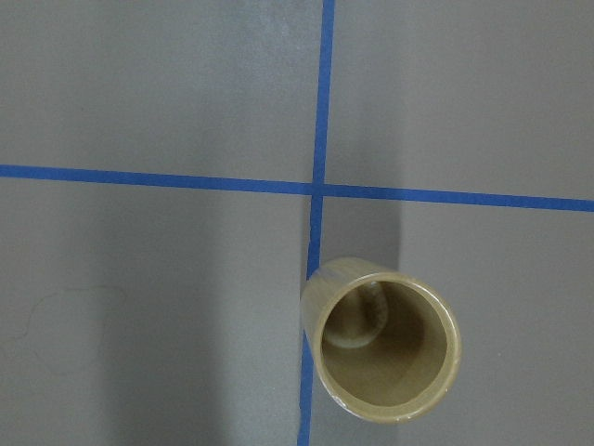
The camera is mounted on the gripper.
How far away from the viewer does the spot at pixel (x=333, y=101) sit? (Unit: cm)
Estimated at 36.2cm.
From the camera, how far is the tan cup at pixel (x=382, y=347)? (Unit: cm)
The camera is 33.3cm from the tan cup at pixel (x=382, y=347).
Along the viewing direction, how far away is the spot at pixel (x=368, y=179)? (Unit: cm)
36.3cm.
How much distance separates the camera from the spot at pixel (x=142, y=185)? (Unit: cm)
Close to 35.2cm.
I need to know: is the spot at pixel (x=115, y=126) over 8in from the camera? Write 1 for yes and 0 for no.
1
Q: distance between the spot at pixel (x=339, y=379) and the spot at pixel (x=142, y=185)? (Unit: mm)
Approximately 219mm.
